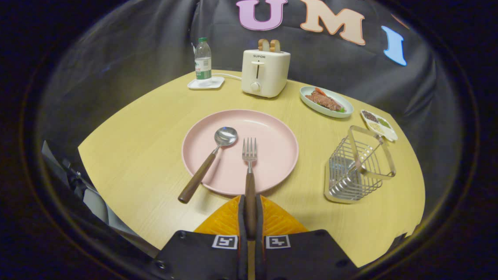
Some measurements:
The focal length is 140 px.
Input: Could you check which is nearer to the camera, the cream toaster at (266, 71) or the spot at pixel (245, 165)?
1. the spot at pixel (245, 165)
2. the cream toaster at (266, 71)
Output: 1
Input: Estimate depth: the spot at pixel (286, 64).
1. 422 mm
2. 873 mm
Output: 1
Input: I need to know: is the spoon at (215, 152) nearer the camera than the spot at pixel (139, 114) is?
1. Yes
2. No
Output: 1
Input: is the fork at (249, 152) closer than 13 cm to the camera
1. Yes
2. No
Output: 2
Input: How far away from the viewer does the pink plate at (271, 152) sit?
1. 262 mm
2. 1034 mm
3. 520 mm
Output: 1
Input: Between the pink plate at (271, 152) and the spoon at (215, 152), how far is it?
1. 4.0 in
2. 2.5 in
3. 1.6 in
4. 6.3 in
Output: 1
